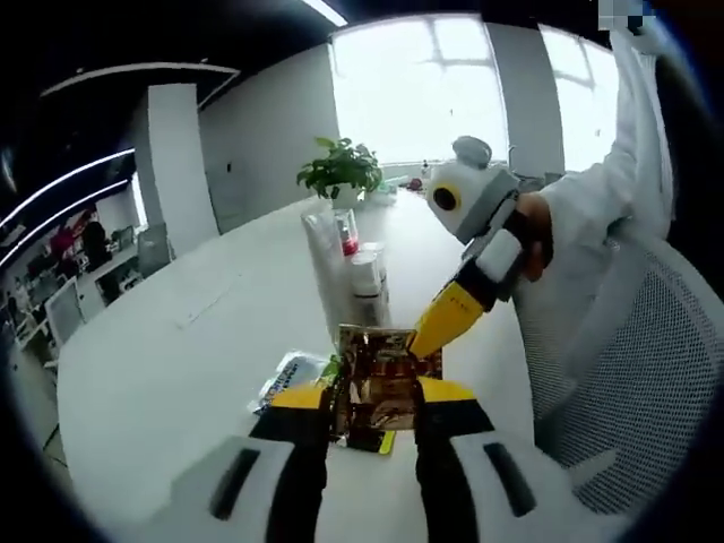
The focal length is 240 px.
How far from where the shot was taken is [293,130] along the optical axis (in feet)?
7.568

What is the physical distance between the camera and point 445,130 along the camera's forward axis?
78.13 inches

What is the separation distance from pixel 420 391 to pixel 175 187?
9.858 ft

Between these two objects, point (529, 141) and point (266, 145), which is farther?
point (266, 145)

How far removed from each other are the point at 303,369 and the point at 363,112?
2.579 m

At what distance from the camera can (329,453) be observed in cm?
17.1

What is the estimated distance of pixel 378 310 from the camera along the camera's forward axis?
26.7 centimetres

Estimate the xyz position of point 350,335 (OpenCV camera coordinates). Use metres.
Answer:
(-0.010, 0.036, 0.131)

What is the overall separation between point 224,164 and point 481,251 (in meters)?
3.617

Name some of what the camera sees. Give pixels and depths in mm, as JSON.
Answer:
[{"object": "gold sachet", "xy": [379, 378], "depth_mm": 123}]

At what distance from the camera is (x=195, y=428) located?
178 mm

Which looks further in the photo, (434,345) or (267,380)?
(267,380)

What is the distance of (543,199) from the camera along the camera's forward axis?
0.166 metres

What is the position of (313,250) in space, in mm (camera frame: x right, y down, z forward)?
(-48, -19, 211)

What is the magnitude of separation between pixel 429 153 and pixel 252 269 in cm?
218.1

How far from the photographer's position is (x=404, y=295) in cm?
39.5

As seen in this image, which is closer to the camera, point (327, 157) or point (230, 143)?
point (327, 157)

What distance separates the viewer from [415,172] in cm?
222.8
